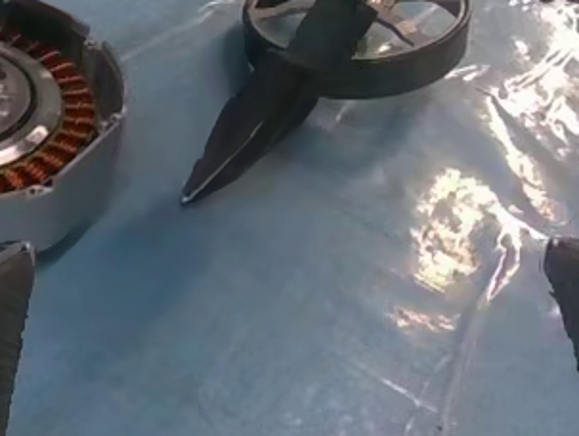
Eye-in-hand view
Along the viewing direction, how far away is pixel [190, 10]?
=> about 30 centimeters
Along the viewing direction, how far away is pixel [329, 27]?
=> about 20 centimeters
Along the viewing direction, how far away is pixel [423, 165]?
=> about 26 centimeters
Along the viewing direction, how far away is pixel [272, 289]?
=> about 20 centimeters
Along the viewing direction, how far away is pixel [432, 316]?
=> about 21 centimeters
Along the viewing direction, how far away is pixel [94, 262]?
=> about 20 centimeters
